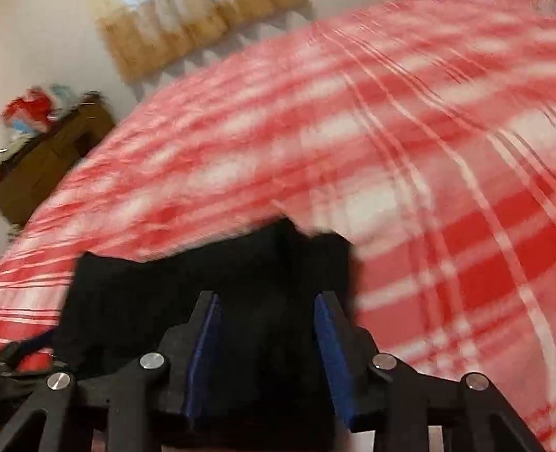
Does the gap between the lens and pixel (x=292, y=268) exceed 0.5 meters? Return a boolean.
false
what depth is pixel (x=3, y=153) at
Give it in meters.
1.538 meters
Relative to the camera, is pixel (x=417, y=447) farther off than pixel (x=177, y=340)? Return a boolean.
false
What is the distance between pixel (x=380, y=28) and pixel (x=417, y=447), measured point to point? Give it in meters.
0.945 meters
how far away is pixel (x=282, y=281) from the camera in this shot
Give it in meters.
0.197 meters
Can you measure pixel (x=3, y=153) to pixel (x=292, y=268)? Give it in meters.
2.353 meters
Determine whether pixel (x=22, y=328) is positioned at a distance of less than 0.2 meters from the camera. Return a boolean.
false
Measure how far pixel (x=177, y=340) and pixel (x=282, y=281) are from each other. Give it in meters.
0.117 meters
